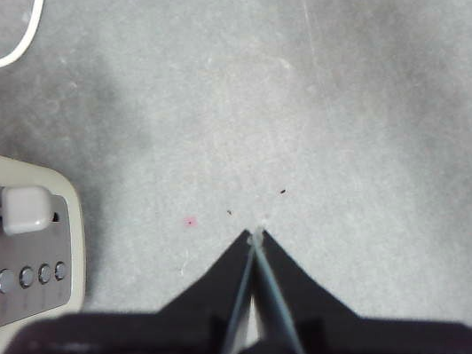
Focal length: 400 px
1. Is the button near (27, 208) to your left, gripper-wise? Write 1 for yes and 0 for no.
1
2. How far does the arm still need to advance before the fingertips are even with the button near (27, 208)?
approx. 3.8 in
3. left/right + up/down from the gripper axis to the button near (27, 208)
5.4 in to the left; 1.5 in down
